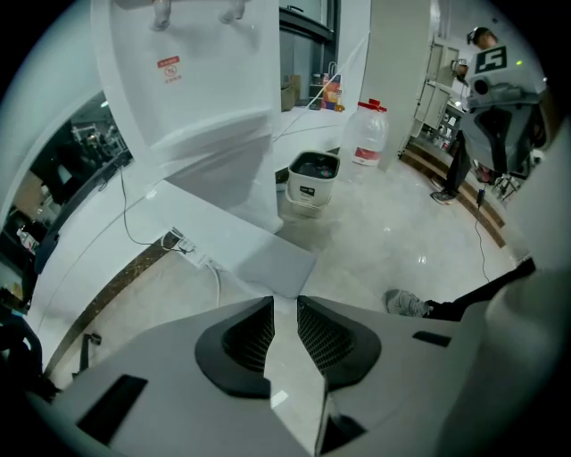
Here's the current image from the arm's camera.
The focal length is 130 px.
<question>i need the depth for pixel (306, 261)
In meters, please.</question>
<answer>Approx. 0.112 meters.</answer>
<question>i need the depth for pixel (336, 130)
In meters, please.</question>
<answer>Approx. 0.844 meters.</answer>
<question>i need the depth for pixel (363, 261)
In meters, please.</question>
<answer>Approx. 0.510 meters.</answer>
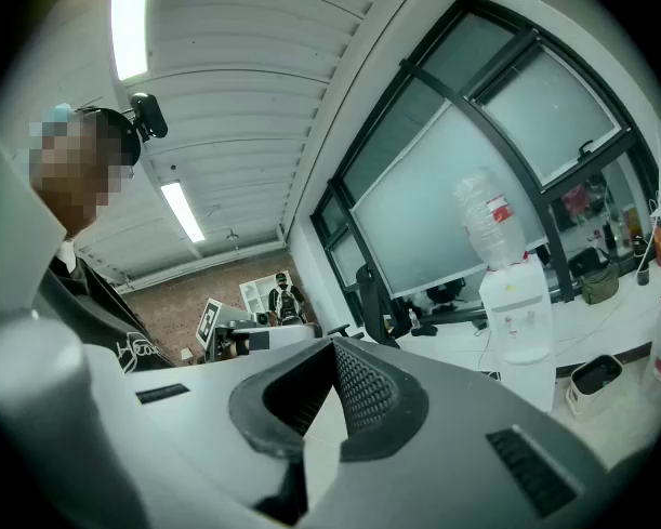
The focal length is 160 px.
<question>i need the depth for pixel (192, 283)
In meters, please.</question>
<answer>Approx. 2.713 meters.</answer>
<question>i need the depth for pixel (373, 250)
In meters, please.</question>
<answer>Approx. 1.978 meters.</answer>
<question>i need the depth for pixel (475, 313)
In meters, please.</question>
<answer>Approx. 1.065 meters.</answer>
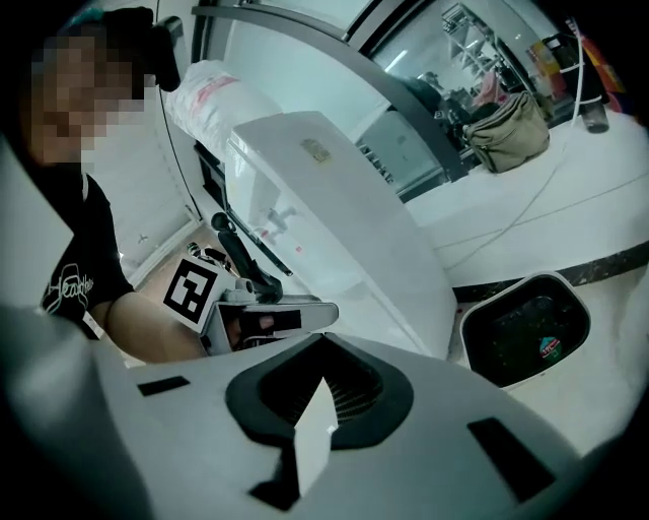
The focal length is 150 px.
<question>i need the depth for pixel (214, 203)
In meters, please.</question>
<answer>Approx. 2.315 meters.</answer>
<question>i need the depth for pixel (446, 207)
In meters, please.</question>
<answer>Approx. 0.389 meters.</answer>
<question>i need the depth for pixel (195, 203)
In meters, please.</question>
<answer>Approx. 2.495 meters.</answer>
